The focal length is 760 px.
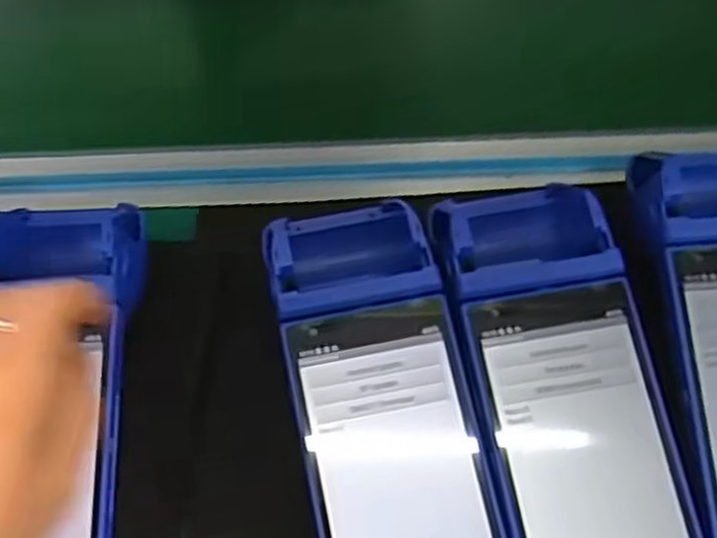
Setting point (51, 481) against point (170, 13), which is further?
point (170, 13)

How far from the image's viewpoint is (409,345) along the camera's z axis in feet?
1.17

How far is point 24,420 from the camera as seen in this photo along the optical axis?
0.801 ft

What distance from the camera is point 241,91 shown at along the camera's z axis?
3.249 feet

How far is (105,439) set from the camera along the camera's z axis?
33.4 cm

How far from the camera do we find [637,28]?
77.7 cm

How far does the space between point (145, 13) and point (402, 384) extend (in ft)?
2.59

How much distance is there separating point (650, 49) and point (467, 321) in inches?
21.25

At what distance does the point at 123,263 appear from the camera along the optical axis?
0.37 m

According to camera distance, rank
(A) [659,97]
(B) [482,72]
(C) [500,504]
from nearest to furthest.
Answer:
1. (C) [500,504]
2. (A) [659,97]
3. (B) [482,72]

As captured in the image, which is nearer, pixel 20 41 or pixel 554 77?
pixel 554 77

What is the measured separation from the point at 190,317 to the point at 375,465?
0.13 metres

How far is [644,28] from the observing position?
2.540 feet

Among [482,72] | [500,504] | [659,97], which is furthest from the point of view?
[482,72]

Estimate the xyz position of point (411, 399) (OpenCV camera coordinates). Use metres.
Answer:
(0.024, 0.061, 0.347)

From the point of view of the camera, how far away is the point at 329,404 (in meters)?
0.34

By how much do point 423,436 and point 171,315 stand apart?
156mm

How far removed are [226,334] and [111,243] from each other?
0.07 meters

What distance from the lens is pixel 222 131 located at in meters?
0.98

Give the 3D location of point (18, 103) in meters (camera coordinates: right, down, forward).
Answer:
(-0.431, -0.208, 0.951)

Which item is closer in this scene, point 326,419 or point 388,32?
point 326,419

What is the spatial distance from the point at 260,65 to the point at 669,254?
722 millimetres

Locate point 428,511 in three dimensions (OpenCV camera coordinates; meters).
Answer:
(0.031, 0.108, 0.332)
